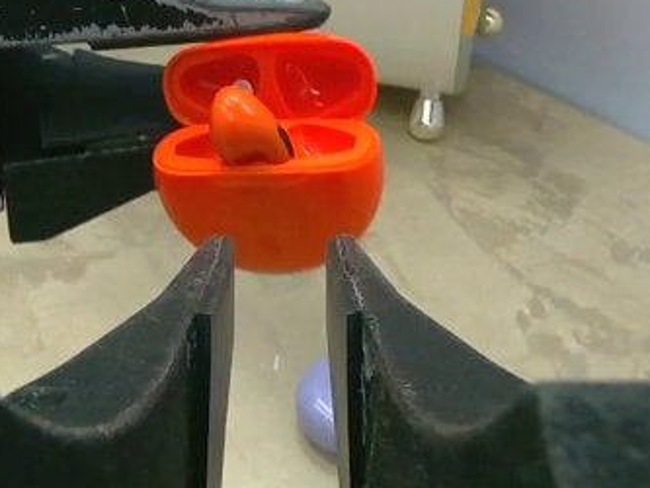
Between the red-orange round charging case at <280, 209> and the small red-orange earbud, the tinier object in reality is the small red-orange earbud.
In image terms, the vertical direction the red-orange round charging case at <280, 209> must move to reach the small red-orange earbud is up.
